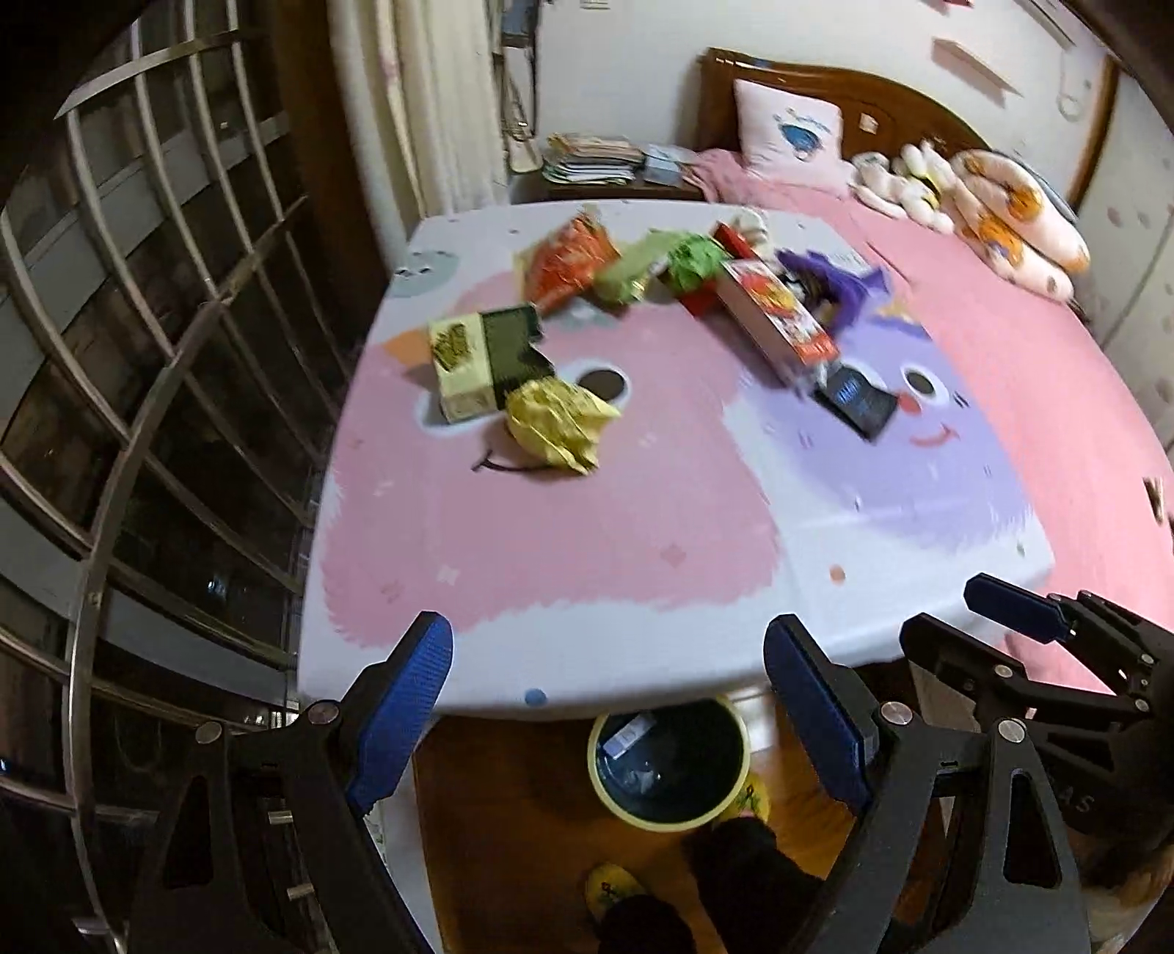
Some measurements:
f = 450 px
**For my lab report, what is the width of the yellow wrapper?
A) 0.074 m
B) 0.121 m
C) 0.045 m
D) 0.028 m**
A

**Identify whichever of the orange snack bag and the yellow wrapper lies farther from the camera.
A) the yellow wrapper
B) the orange snack bag**
B

**What's the camera depth reading for the cartoon-print board at [731, 505]?
A) 0.313 m
B) 0.092 m
C) 0.138 m
D) 0.208 m**
A

